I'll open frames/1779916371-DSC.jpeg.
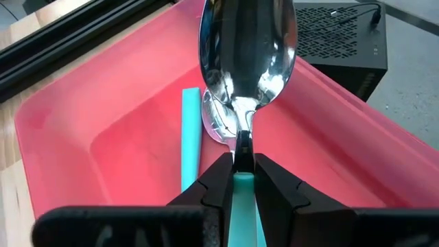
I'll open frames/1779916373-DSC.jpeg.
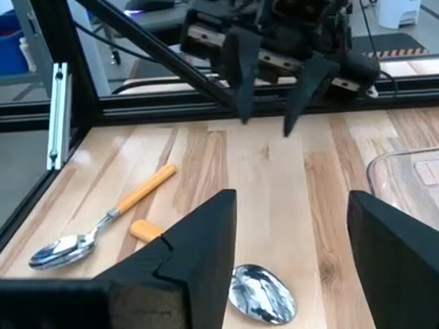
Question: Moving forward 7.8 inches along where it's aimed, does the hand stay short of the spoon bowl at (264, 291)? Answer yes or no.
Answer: no

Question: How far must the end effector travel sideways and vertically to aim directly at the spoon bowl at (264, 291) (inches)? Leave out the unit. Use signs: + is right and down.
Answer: [-0.2, +6.9]

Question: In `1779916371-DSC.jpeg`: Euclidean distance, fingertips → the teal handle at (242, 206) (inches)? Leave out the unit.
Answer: 0.8

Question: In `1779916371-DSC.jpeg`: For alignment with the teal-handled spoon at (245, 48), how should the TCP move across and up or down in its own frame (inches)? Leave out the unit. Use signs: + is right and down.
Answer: [+0.0, -2.1]

